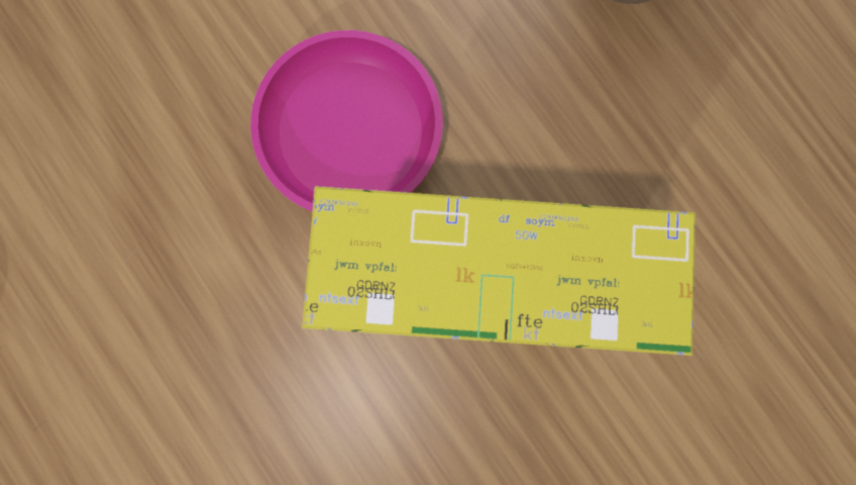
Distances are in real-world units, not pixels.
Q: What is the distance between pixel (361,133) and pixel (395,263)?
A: 168 mm
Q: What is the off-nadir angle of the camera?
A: 6 degrees
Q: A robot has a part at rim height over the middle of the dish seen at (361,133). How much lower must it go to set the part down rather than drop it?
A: 16 mm
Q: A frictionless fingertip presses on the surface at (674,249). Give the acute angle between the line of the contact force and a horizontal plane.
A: 90 degrees
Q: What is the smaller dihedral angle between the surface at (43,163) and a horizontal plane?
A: 0 degrees
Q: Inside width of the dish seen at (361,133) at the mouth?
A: 91 mm
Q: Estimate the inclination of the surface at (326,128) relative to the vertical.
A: 90 degrees
